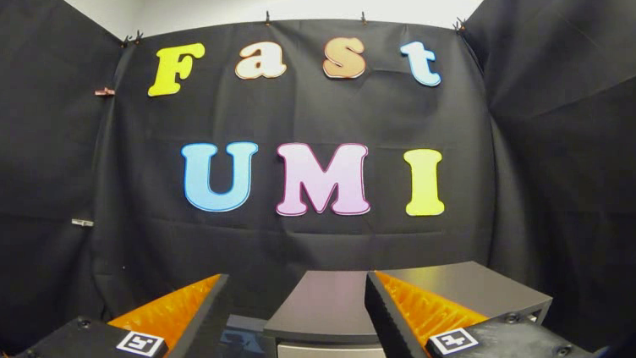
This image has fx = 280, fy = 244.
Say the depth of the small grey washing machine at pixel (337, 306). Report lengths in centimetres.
Around 39 cm.
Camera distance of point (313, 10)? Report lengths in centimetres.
Around 134 cm.
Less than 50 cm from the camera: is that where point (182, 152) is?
No.
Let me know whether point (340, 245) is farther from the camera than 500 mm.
Yes.
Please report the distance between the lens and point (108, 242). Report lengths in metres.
Around 0.99 m.
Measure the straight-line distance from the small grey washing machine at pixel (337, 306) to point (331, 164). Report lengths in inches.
Around 29 in.
